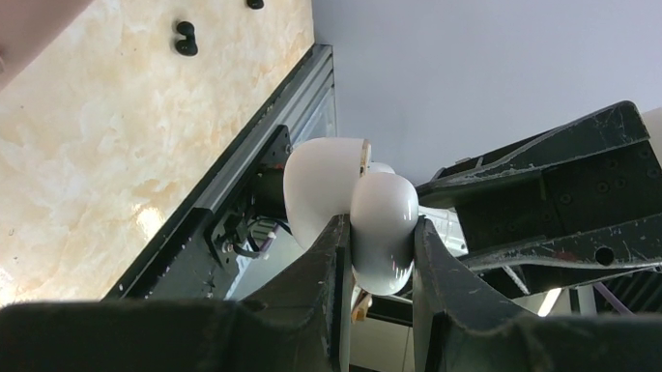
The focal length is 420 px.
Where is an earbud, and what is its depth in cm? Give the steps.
Pixel: (185, 45)
Opposite edges: (186, 21), (186, 55)
Apparent span = 55 − 21 = 34 px
Real span ≈ 2.6 cm
Depth = focal length × real span ÷ apparent span = 420 × 2.6 ÷ 34 = 32.1 cm
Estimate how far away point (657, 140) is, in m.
0.21
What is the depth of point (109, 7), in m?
0.27
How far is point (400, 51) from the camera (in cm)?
68.8
